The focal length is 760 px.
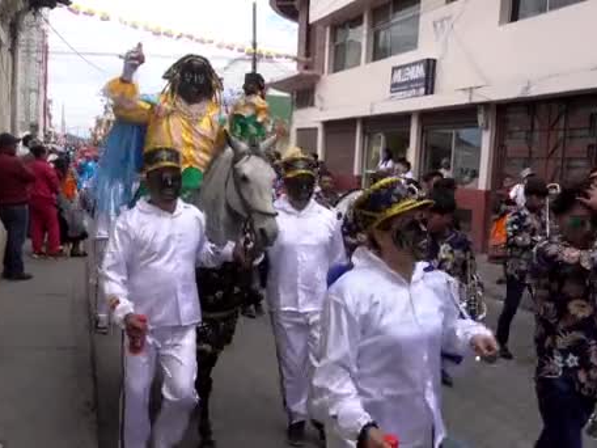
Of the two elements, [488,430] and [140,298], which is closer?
[140,298]

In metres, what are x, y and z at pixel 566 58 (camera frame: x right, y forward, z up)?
(4.43, 12.69, 2.74)

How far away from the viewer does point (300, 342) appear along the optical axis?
502 centimetres

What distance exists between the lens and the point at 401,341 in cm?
261

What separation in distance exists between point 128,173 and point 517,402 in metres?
3.58

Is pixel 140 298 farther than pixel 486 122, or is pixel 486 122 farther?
pixel 486 122

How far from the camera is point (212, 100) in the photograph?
5620 millimetres

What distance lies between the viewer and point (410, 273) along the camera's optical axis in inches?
109

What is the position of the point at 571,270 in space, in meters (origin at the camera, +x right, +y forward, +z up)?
(1.35, 3.79, -0.23)

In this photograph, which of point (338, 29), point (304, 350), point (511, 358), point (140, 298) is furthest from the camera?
point (338, 29)

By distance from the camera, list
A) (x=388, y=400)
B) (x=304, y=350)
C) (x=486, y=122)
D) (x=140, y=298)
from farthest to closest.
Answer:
(x=486, y=122), (x=304, y=350), (x=140, y=298), (x=388, y=400)

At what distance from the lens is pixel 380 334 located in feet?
8.56

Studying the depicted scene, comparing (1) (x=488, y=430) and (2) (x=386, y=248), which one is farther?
(1) (x=488, y=430)

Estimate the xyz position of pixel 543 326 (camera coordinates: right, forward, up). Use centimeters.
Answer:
(126, 393, -53)

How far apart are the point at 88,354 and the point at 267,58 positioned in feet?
53.1

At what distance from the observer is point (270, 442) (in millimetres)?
5017

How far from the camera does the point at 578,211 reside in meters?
3.83

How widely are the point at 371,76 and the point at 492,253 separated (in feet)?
31.3

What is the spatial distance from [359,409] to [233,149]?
2686mm

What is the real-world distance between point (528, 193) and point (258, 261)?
3452 mm

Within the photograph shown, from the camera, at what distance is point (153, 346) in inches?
167

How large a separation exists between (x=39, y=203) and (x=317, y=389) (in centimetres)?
1003

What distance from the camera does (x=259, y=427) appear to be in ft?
17.3
